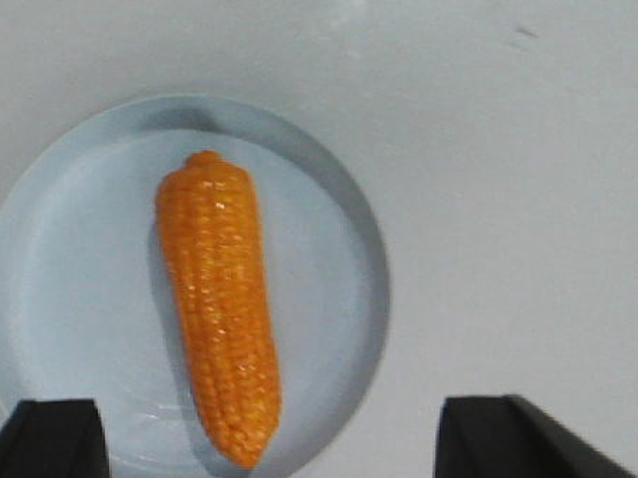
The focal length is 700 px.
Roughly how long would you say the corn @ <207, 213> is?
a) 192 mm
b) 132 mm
b
